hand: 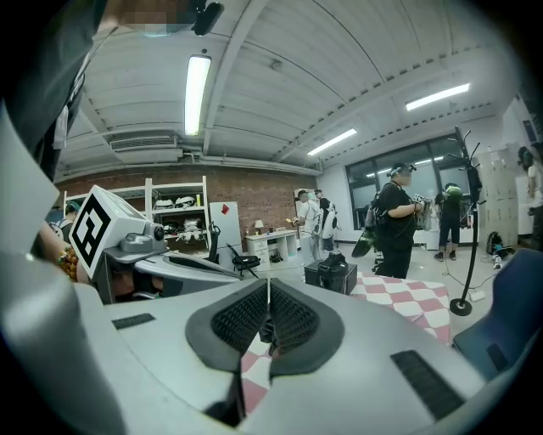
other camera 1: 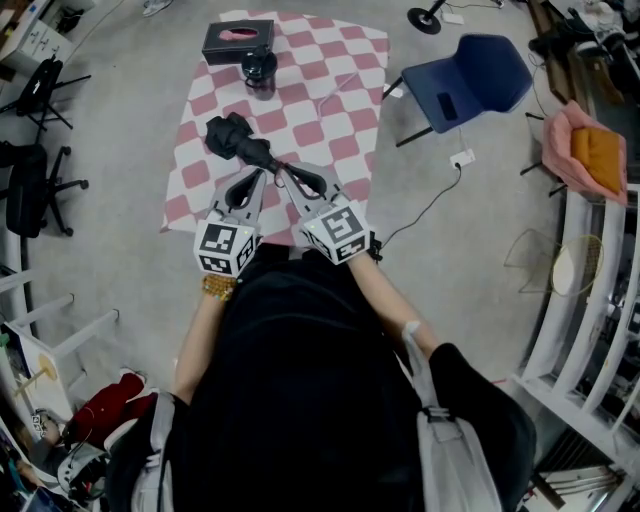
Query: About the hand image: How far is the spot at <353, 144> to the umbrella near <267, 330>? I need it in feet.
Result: 14.7ft.
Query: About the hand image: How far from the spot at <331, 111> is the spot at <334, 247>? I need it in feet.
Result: 11.9ft.
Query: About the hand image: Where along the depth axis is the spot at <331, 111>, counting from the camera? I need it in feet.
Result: 6.2ft.
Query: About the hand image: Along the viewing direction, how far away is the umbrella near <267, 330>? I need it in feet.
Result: 0.9ft.
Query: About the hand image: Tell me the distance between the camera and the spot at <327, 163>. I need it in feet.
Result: 14.3ft.
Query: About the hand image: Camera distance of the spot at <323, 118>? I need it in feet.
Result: 6.9ft.
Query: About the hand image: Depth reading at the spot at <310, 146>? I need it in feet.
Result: 10.7ft.
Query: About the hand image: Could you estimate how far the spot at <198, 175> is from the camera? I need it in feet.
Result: 9.2ft.
